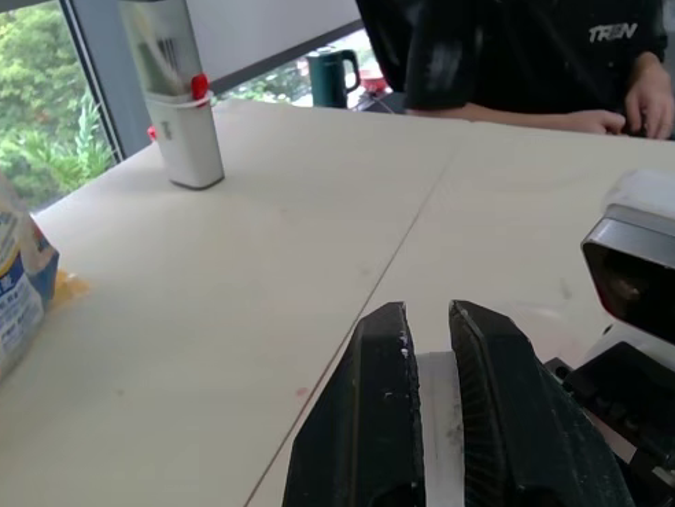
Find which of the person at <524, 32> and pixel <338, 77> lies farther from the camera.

Pixel <338, 77>.

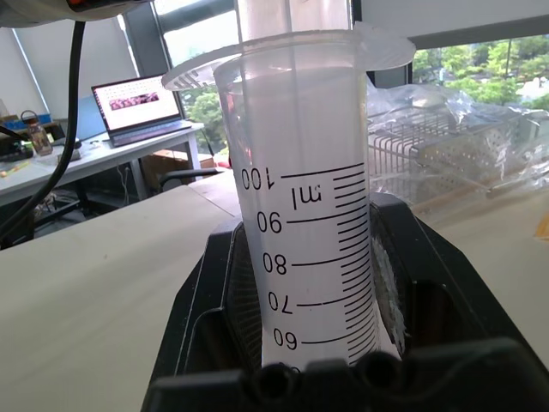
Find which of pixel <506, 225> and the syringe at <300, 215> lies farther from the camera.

Pixel <506, 225>.

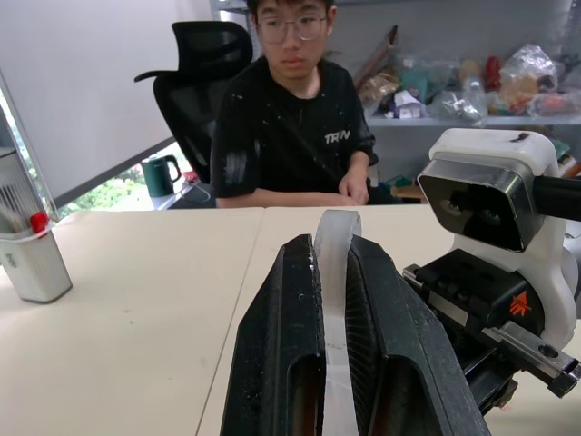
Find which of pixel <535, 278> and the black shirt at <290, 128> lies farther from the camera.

The black shirt at <290, 128>.

